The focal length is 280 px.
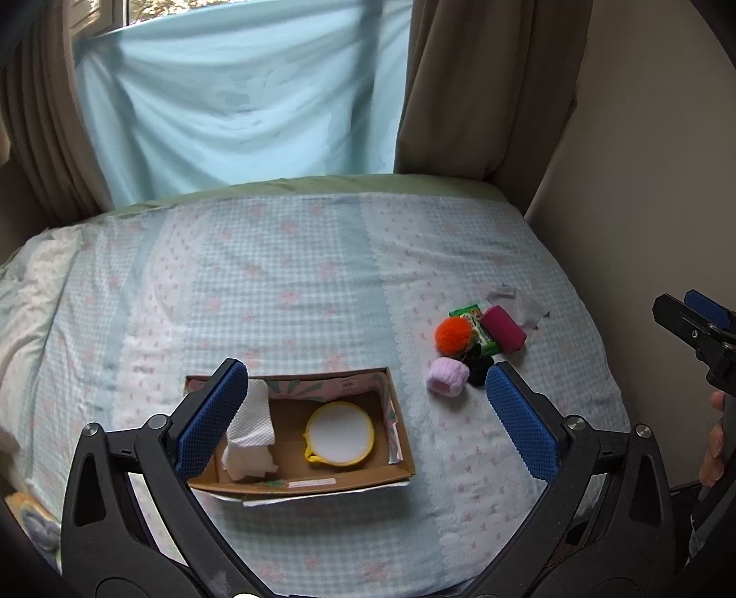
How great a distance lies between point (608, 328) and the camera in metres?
0.657

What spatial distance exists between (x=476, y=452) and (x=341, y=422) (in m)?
0.247

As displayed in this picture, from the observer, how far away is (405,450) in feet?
1.102

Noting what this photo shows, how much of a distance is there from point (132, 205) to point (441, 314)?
1049 millimetres

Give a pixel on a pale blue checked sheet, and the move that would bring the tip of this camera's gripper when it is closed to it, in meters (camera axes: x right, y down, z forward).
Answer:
[285,285], offset (-0.177, -0.028, 0.464)

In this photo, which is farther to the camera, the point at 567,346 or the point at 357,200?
the point at 357,200

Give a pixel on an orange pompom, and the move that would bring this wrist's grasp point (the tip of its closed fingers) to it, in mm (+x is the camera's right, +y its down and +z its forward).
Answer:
(455, 336), offset (158, 63, 363)

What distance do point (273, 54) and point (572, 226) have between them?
1166mm

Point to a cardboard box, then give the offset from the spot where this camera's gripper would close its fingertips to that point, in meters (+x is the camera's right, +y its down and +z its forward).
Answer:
(391,428), offset (0.035, 0.183, 0.255)

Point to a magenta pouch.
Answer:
(502, 329)

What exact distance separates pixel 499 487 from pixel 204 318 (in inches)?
26.18

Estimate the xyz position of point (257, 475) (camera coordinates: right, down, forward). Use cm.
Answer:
(-17.5, 30.7, 34.9)

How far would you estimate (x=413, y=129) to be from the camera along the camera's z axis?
805 millimetres

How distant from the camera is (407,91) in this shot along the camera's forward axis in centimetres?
72.8

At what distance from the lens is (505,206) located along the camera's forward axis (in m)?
0.847

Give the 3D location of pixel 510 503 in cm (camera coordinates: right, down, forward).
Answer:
(25.4, 39.4, 34.1)

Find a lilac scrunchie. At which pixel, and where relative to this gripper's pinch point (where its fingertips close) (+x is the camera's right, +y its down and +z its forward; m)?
[446, 376], offset (0.132, 0.122, 0.315)

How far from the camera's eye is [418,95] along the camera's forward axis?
704mm

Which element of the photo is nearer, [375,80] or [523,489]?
[523,489]

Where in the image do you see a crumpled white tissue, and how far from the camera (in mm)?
(251, 428), 334 mm

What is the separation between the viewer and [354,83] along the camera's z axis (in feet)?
2.655

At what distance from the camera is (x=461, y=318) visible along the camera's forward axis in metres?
0.515

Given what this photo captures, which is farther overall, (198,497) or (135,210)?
(135,210)
